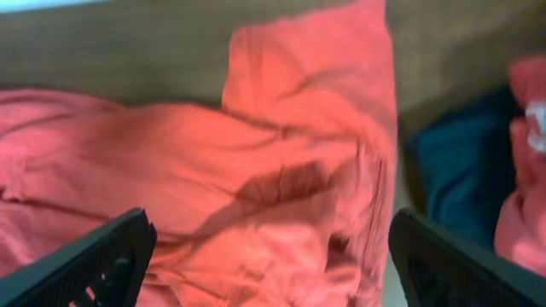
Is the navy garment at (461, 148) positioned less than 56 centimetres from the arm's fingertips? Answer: Yes
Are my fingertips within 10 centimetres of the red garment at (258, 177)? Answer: No
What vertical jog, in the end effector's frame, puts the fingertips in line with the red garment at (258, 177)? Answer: Down by 8.9 centimetres
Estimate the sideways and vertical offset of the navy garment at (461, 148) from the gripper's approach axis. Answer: Right by 17.1 centimetres and down by 2.8 centimetres
